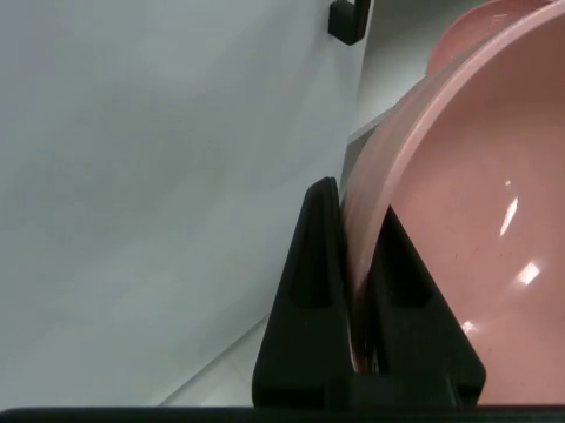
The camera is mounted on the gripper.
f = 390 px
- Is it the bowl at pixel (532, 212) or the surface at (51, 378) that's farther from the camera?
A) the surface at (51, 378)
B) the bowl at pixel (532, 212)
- A
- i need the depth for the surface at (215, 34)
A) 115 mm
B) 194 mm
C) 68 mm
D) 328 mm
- B
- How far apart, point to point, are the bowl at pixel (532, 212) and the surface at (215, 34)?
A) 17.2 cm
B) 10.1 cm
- A
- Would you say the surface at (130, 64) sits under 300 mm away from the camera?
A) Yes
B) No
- A
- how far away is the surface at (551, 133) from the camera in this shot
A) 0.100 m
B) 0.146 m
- B
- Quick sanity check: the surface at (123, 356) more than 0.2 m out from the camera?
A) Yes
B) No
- A
